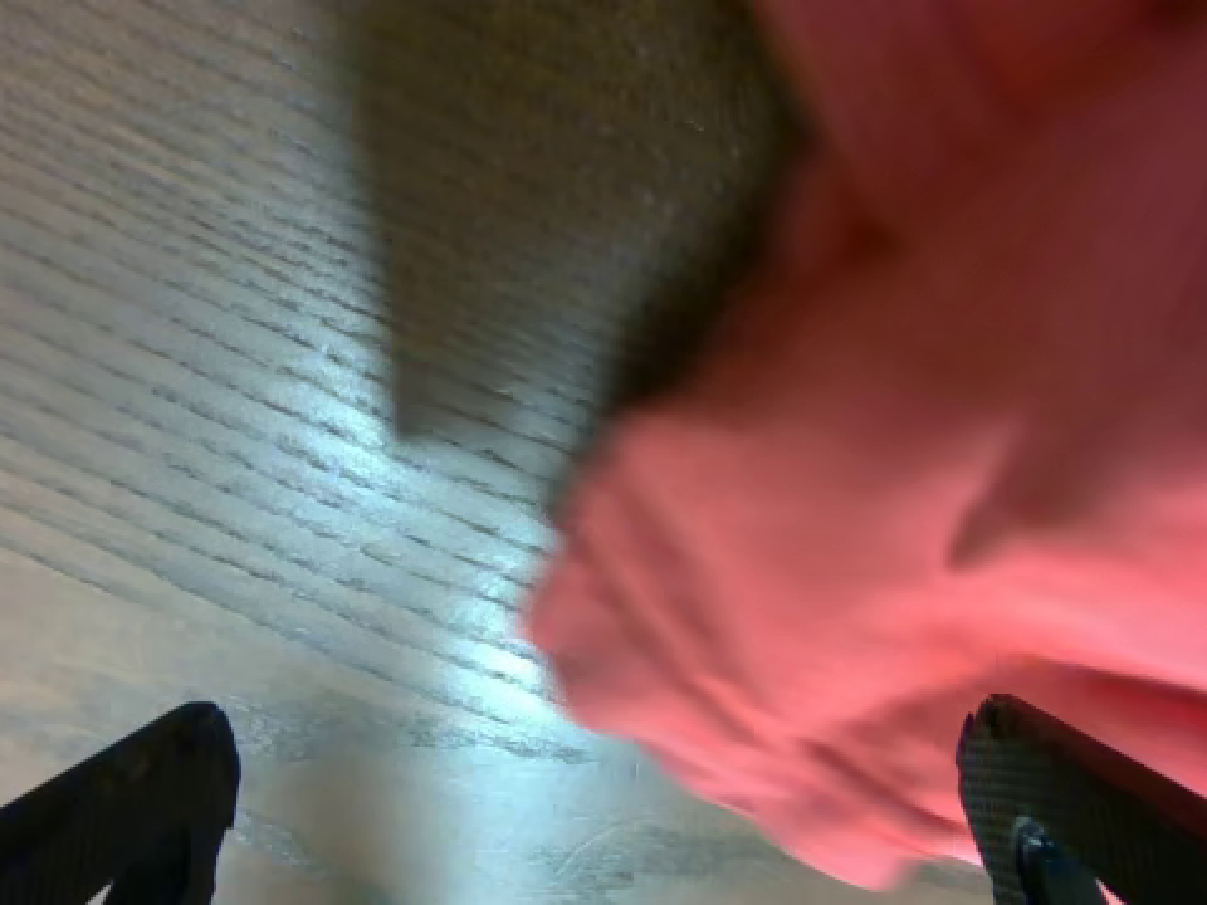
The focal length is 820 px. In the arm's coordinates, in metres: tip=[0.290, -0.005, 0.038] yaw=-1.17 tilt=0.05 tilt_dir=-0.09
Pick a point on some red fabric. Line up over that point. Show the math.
Red fabric: at (1009, 473)
Where the gripper would land: (590, 541)
Offset right in the picture ≈ 0.062 m
Offset up in the picture ≈ 0.018 m
Picture right, in the arm's axes = (cos(yaw), sin(yaw)) = (cos(-1.17), sin(-1.17)) = (0.390, -0.921)
Picture up, in the arm's axes = (-sin(yaw), cos(yaw)) = (0.921, 0.390)
Move = offset right · picture right + offset up · picture up = 0.062 · (0.390, -0.921) + 0.018 · (0.921, 0.390) = (0.041, -0.050) m
Target = tip + move = (0.290, -0.005) + (0.041, -0.050) = (0.331, -0.055) m
Length of the move = √(0.041² + (-0.050)²) = 0.065 m
Already lined up (within 0.02 m)? 0.065 ≥ 0.02, so no
